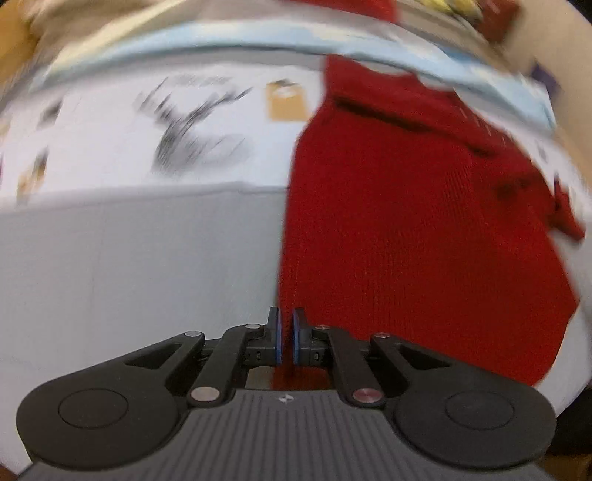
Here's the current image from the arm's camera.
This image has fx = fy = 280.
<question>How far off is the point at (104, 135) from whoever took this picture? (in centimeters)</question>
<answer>31.3cm</answer>
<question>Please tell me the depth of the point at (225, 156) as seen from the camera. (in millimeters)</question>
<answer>315mm</answer>
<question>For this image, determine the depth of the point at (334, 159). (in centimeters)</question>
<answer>31.5cm</answer>
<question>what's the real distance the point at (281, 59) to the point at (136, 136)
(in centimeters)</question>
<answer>33.8cm</answer>
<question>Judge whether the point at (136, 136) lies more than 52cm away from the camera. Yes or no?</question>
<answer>No</answer>
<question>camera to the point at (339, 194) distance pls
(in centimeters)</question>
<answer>29.1cm</answer>
